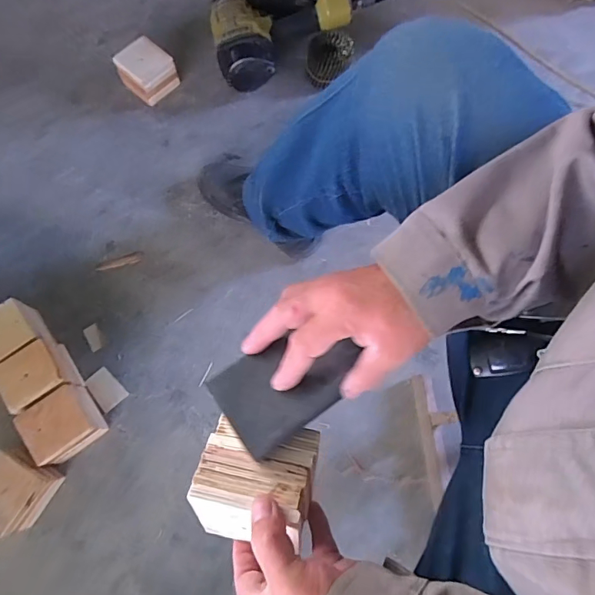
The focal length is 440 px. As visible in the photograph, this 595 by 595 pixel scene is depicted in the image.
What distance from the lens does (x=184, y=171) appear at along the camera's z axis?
0.910 metres

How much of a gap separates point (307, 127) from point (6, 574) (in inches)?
32.47

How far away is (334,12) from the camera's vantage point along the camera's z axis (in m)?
0.910

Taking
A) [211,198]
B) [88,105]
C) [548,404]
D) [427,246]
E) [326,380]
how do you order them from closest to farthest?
[548,404] → [427,246] → [326,380] → [211,198] → [88,105]

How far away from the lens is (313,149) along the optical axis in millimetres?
571

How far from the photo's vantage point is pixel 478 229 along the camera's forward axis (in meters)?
0.325

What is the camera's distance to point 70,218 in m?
0.882

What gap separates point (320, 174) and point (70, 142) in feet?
2.083

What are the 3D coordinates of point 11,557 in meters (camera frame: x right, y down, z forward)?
(-0.460, 0.419, 0.710)

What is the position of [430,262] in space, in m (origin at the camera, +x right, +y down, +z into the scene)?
(0.096, -0.025, 0.316)

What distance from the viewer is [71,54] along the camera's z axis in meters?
1.018

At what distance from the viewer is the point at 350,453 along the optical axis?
750 millimetres

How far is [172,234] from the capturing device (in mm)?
865

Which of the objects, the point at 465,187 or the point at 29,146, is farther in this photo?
the point at 29,146

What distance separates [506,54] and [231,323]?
0.571 metres

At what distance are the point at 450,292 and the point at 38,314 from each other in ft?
2.481

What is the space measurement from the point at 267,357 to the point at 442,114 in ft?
0.844

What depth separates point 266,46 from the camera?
2.895 ft

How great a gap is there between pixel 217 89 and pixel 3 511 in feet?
2.872

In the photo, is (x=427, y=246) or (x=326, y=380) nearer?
(x=427, y=246)

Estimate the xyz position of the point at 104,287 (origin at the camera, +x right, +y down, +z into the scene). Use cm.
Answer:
(-36.6, -1.8, 83.8)

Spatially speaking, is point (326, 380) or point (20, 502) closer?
point (326, 380)

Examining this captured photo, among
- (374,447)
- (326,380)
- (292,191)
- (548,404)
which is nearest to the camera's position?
(548,404)
